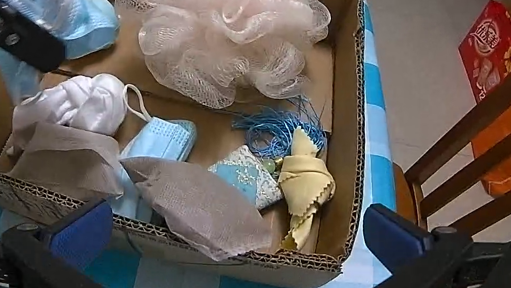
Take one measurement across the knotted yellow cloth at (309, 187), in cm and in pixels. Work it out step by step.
Physical size: about 3.6 cm
Endpoints: (281, 190), (335, 186)
Size in the image = sqrt((335 - 281)^2 + (190 - 186)^2) = 54 px
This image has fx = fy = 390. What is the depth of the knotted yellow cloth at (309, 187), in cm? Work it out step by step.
Depth = focal length * physical size / size in the image = 390 * 3.6 / 54 = 26.0 cm
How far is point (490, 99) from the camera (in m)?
0.54
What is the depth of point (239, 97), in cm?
28.7
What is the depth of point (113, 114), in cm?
26.2
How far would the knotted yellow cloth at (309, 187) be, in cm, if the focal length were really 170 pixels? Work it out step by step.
Depth = focal length * physical size / size in the image = 170 * 3.6 / 54 = 11.3 cm
